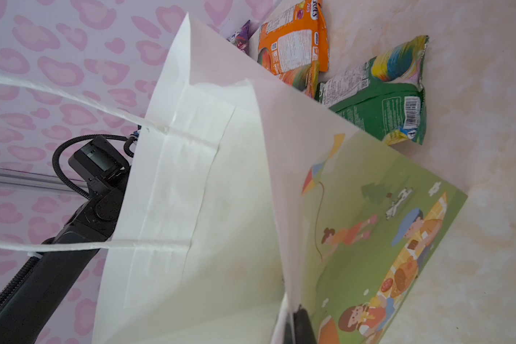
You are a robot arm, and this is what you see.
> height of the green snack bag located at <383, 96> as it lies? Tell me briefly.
It's 43 mm tall.
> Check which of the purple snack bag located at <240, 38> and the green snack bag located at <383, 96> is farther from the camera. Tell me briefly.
The purple snack bag, by depth.
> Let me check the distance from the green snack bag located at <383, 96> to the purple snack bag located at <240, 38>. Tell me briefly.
About 369 mm apart.
